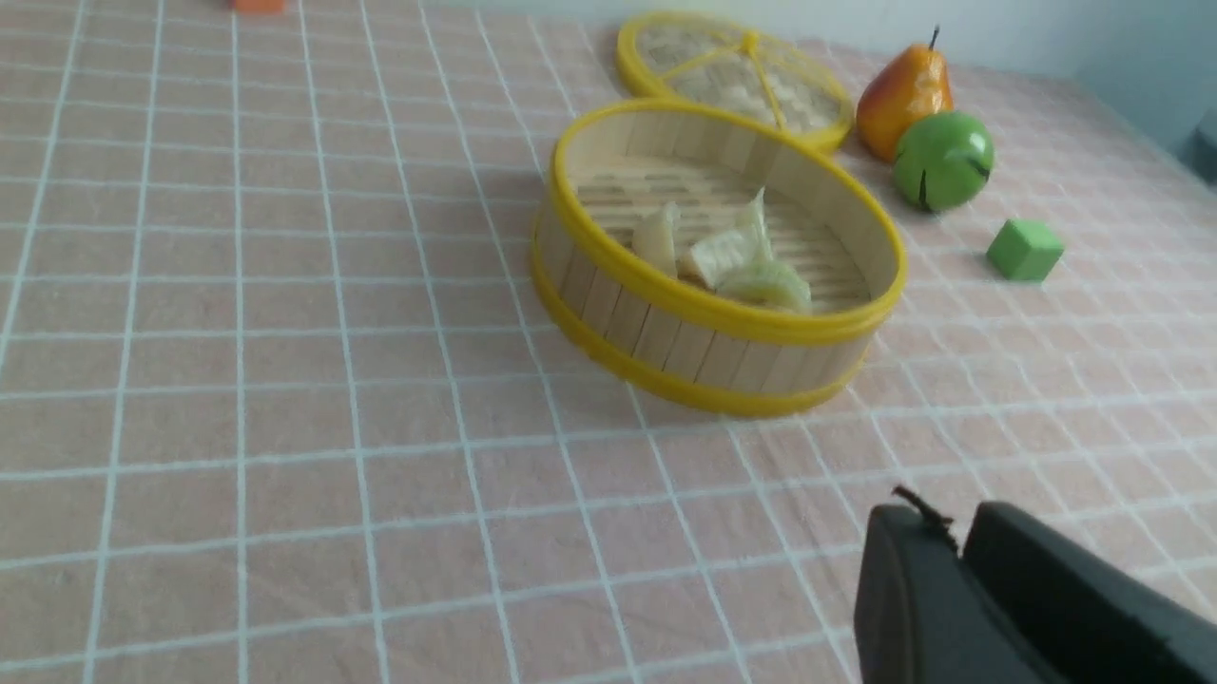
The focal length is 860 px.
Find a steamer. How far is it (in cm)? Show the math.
Location: (666, 329)
Edges: (547, 185), (873, 336)
Span in the image = sqrt((873 - 547)^2 + (336 - 185)^2) = 359 px
Physical span ≈ 19.6 cm
Depth = focal length * physical span / span in the image = 860 * 19.6 / 359 = 47.0 cm
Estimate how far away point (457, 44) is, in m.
0.766
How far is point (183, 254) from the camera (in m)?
0.461
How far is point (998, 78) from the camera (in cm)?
107.4
